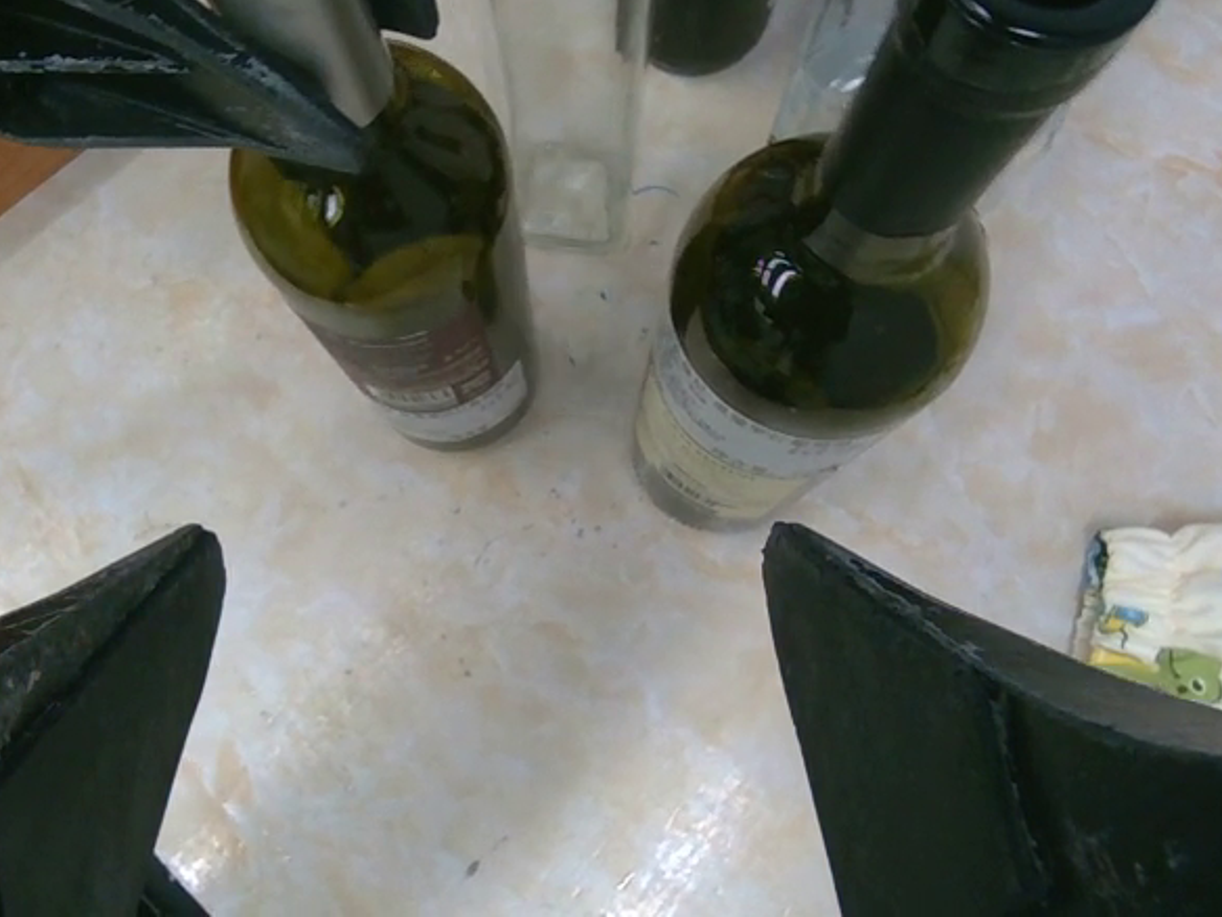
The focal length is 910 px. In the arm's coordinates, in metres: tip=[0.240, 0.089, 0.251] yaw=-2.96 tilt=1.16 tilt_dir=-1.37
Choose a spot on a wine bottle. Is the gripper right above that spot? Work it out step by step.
Wine bottle: at (691, 42)
Where the gripper would land: (530, 637)
Offset right in the picture ~ 0.077 m
Offset up in the picture ~ 0.263 m
Picture right, in the arm's axes = (cos(yaw), sin(yaw)) = (cos(-2.96), sin(-2.96)) = (-0.984, -0.181)
Picture up, in the arm's axes = (-sin(yaw), cos(yaw)) = (0.181, -0.984)
Move = offset right * picture right + offset up * picture up = 0.077 * (-0.984, -0.181) + 0.263 * (0.181, -0.984) = (-0.028, -0.273) m
Goal = tip + move = (0.240, 0.089) + (-0.028, -0.273) = (0.212, -0.184) m
Length of the move = sqrt((-0.028)**2 + (-0.273)**2) = 0.274 m
Lined up (within 0.02 m)? 0.274 >= 0.02, so no
